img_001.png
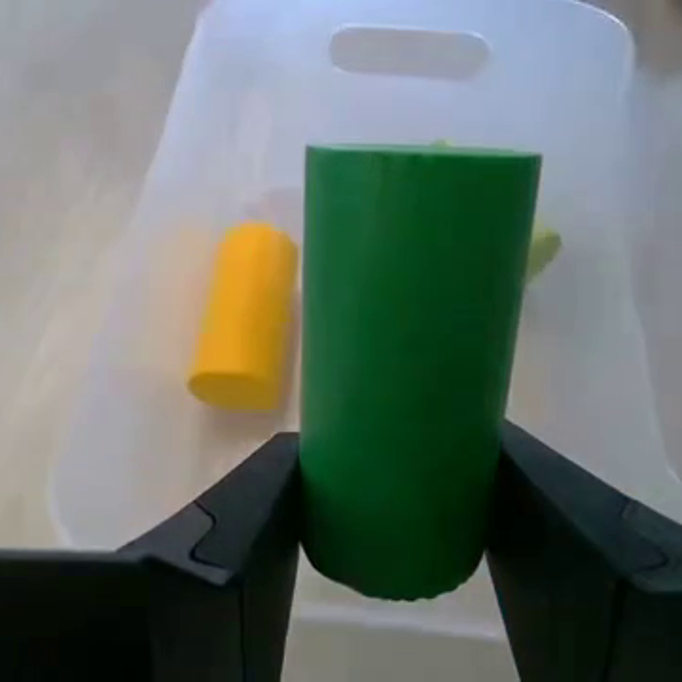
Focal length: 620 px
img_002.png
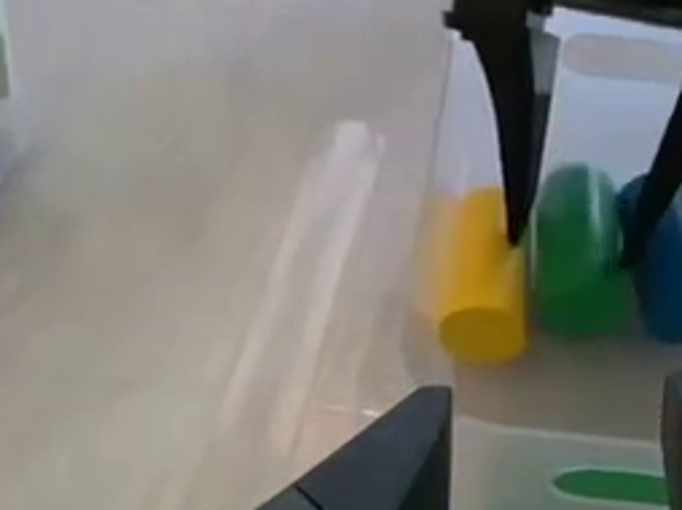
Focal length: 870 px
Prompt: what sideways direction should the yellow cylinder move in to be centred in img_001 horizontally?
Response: right

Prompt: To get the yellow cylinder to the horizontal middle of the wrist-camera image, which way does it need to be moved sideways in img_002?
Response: left

